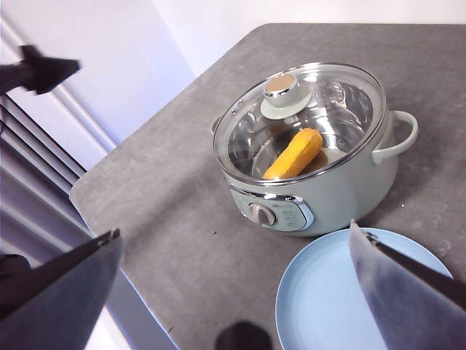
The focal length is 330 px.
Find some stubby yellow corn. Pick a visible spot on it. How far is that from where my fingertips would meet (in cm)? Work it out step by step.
Where the fingertips would meet: pixel (238, 237), depth: about 13.4 cm
Stubby yellow corn: pixel (293, 153), depth: about 48.2 cm
Ahead = object depth - fingertip depth = 48.2 - 13.4 = 34.8 cm
Right of the fingertips: about 8.0 cm
Down from the fingertips: about -5.6 cm
Straight-line distance = sqrt(ahead^2 + right^2 + down^2) = sqrt(34.8^2 + 8.0^2 + (-5.6)^2) = 36.1 cm
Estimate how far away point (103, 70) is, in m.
1.407
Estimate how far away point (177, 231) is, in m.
0.593
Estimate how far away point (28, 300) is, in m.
0.067
